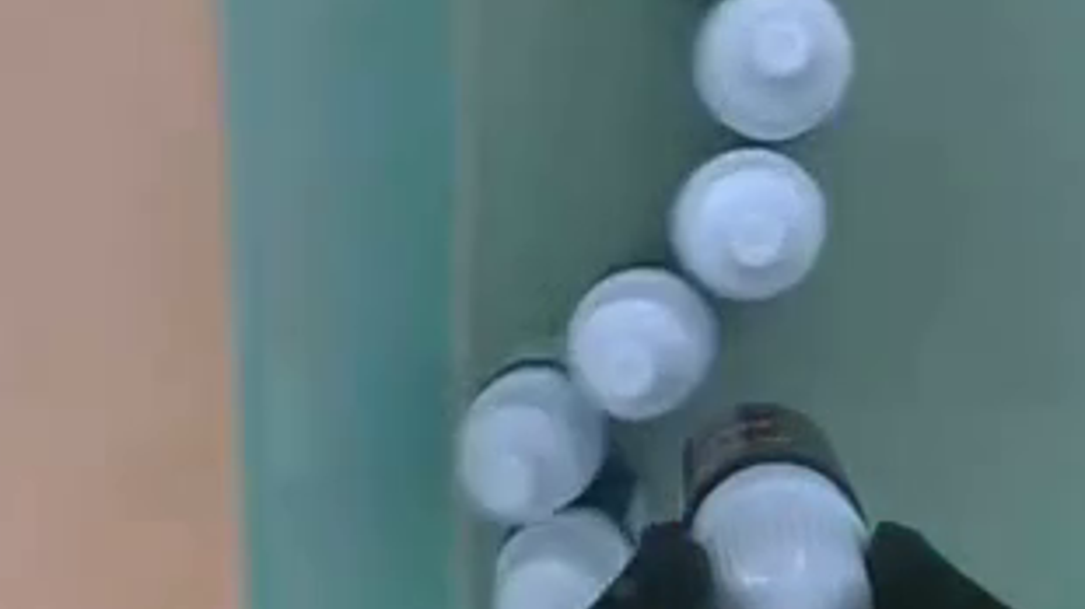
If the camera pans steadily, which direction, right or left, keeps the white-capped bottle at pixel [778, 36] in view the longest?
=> right
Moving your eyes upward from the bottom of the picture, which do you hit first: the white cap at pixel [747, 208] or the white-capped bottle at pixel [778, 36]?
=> the white cap
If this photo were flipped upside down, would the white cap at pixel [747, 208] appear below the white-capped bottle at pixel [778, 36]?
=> no
